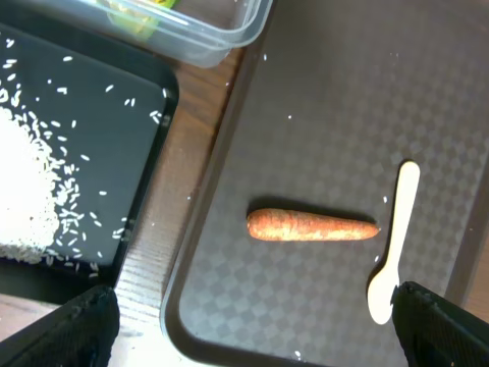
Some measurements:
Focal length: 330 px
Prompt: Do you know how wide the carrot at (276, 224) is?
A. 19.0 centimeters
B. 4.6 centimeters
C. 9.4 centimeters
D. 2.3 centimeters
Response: D.

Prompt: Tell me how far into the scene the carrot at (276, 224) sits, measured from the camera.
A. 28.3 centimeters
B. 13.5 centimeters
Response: A.

